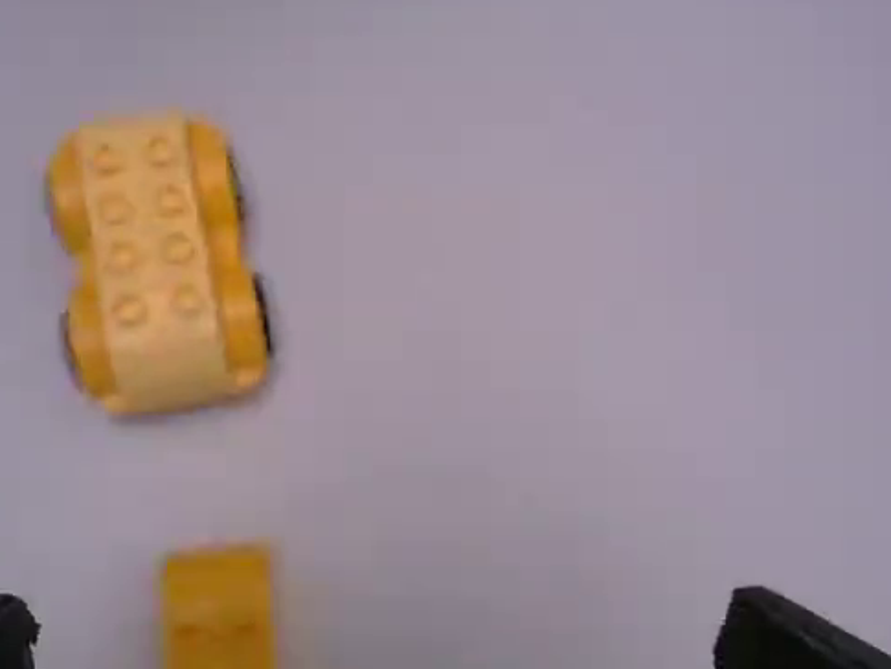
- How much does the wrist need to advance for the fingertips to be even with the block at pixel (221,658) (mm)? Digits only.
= 80
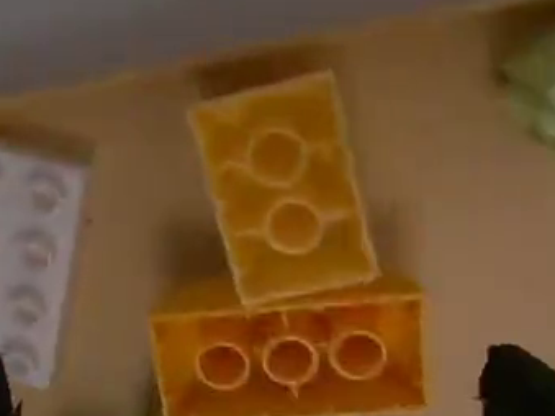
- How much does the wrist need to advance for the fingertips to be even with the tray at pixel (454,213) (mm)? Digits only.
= 72
